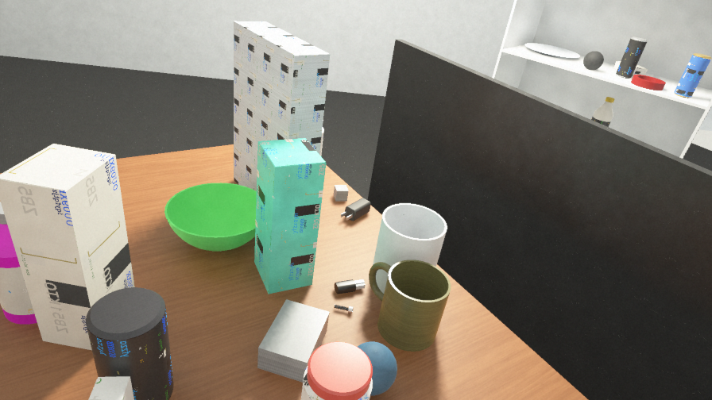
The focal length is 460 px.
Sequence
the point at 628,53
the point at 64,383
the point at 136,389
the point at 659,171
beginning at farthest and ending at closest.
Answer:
the point at 628,53, the point at 659,171, the point at 64,383, the point at 136,389

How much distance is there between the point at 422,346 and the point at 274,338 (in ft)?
0.613

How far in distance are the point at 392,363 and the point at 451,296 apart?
8.20 inches

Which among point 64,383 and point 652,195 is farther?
point 652,195

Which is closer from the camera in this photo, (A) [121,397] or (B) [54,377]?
(A) [121,397]

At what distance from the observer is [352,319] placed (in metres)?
0.617

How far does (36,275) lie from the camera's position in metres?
0.471

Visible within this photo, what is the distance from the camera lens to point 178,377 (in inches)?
20.01

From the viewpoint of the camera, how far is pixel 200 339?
556 millimetres

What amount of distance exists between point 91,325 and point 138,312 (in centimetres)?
3.8

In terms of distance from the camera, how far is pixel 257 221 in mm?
643

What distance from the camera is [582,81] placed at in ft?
6.373

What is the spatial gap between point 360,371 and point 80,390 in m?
0.297

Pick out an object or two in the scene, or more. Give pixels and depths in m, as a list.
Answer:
- mug [407,313]: 0.554 m
- box [274,92]: 0.678 m
- plug [348,286]: 0.653 m

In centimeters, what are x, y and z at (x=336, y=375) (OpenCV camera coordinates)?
(-1.8, 15.9, 41.9)

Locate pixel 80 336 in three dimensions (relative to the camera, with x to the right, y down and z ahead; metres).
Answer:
(-0.305, 0.152, 0.512)

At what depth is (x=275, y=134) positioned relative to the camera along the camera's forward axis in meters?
0.705

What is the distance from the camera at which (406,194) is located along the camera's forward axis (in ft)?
3.947
